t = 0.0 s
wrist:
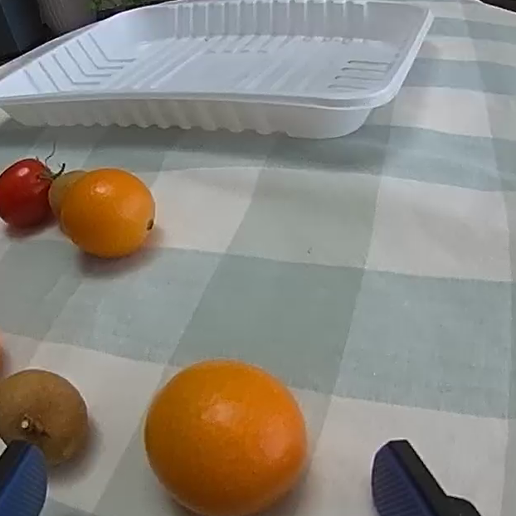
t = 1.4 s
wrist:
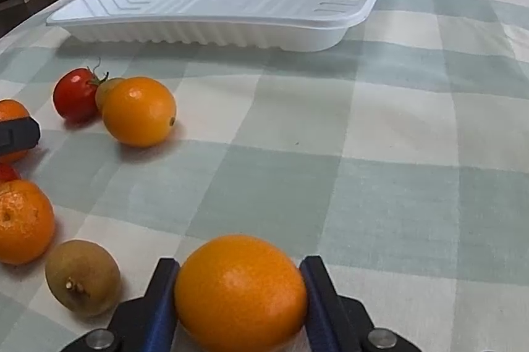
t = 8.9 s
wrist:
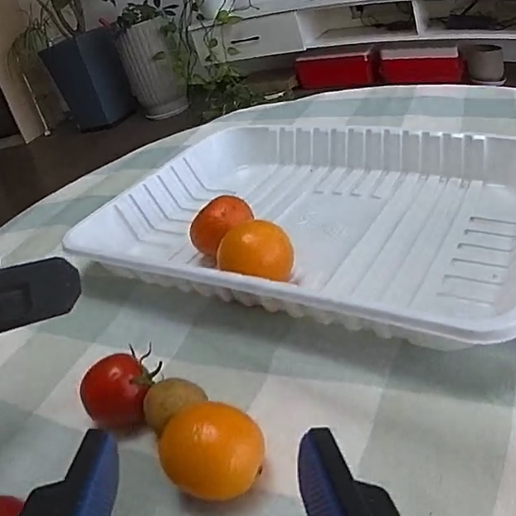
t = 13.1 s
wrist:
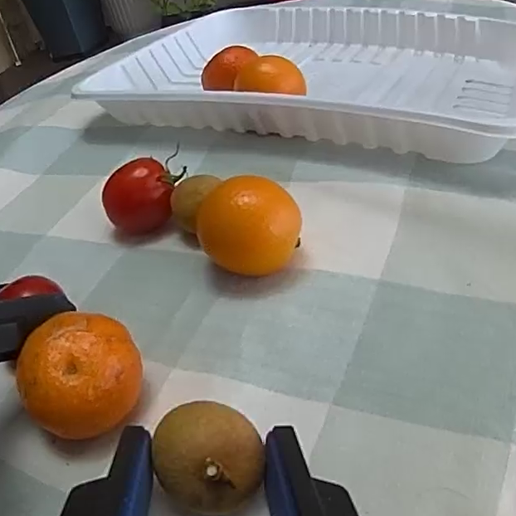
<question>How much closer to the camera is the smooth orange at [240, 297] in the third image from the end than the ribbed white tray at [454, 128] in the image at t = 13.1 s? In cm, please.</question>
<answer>7.7 cm</answer>
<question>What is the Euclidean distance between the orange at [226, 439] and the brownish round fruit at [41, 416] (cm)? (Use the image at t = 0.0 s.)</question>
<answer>5.6 cm</answer>
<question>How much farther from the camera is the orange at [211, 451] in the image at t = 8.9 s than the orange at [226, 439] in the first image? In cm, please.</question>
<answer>6.0 cm</answer>
